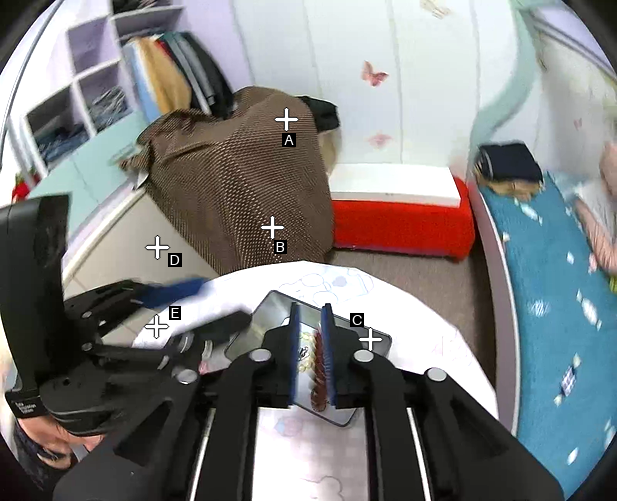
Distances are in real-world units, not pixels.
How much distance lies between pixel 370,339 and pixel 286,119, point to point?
About 74.5 centimetres.
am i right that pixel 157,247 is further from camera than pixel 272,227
Yes.
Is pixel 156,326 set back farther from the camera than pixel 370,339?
Yes.
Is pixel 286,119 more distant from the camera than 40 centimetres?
Yes.
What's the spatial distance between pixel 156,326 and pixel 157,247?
About 59.6 centimetres.
